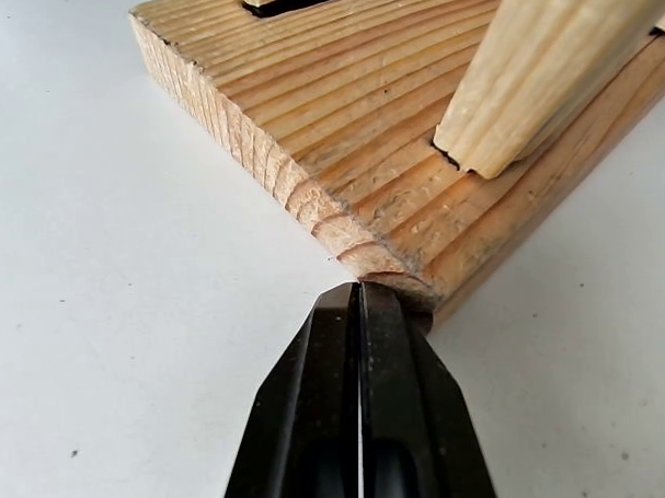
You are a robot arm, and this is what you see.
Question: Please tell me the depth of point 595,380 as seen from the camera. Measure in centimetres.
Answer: 9.1 centimeters

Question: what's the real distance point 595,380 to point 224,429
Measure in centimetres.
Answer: 10.4 centimeters

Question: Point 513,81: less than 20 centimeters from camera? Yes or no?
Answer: Yes

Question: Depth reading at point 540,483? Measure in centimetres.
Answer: 7.6 centimeters

